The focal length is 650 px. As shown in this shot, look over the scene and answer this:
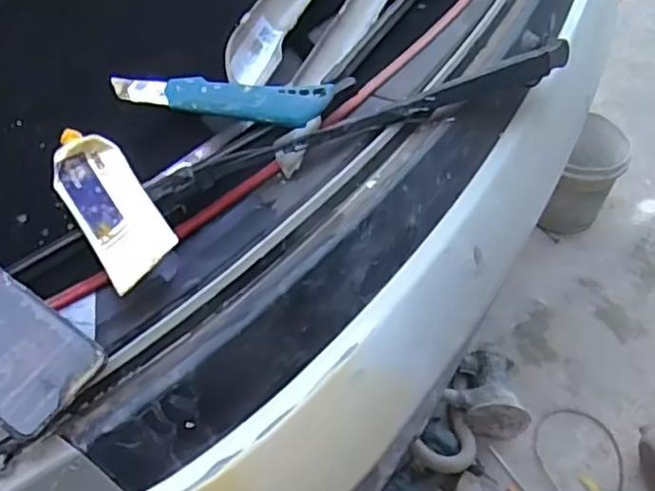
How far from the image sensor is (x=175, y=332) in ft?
1.620

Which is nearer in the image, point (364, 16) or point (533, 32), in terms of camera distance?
point (364, 16)

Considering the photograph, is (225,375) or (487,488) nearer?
(225,375)

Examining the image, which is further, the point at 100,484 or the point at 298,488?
the point at 298,488

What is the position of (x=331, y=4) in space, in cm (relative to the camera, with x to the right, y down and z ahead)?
(0.4, -25.4, 68.1)

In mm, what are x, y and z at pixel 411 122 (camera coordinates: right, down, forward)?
(83, -121, 637)

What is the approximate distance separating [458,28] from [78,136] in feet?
1.437

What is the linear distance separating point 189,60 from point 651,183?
190.2 centimetres

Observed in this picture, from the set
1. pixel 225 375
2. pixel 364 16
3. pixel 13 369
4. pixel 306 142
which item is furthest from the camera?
pixel 364 16

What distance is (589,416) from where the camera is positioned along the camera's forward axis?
60.71 inches

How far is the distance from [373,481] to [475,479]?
0.539m

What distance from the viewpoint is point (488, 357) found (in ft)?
5.009

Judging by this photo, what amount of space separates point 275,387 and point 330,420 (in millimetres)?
66

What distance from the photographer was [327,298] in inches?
22.26

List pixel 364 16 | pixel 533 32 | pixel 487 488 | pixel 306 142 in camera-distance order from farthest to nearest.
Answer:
pixel 487 488 → pixel 533 32 → pixel 364 16 → pixel 306 142

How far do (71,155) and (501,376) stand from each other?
122.3cm

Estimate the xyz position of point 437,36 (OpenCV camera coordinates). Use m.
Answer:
(0.122, -0.233, 0.720)

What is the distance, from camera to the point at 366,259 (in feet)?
1.960

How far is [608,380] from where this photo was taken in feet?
5.270

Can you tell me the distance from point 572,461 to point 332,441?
1.107 metres

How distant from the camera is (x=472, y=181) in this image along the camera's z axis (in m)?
0.707

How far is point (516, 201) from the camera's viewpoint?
768mm

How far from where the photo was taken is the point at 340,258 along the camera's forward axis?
572 millimetres
